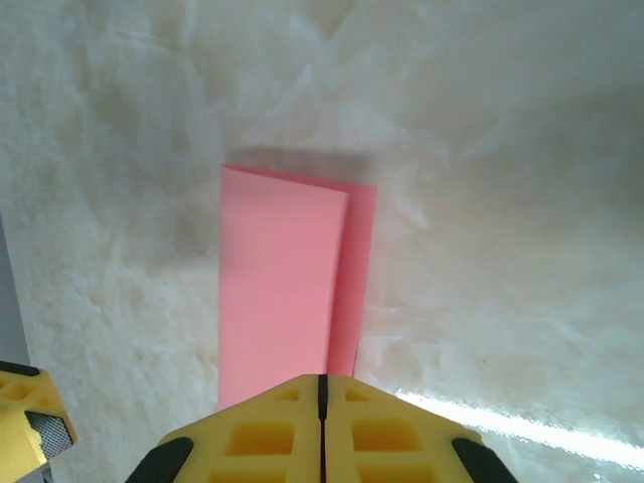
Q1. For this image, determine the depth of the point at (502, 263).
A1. 139mm

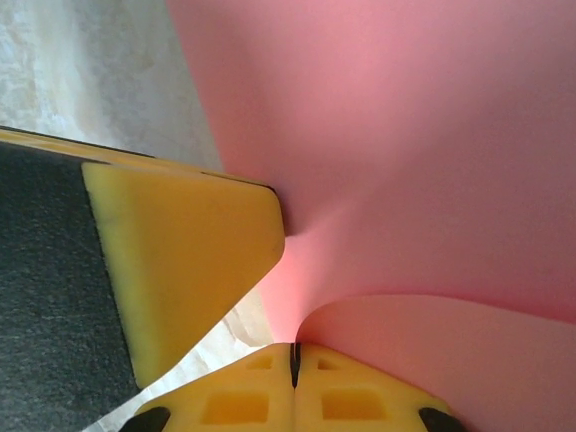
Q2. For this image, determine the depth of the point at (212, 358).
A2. 144mm

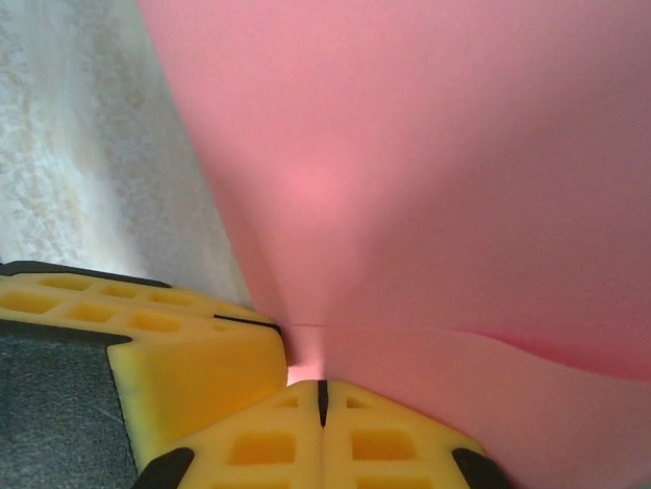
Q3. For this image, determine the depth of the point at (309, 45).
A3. 69mm

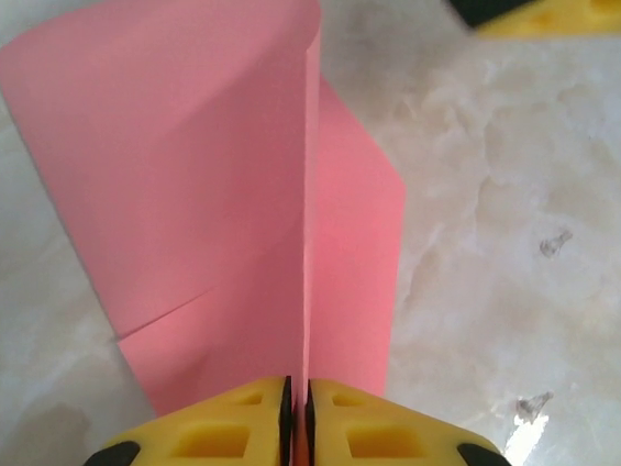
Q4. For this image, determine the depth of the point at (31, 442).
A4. 98mm

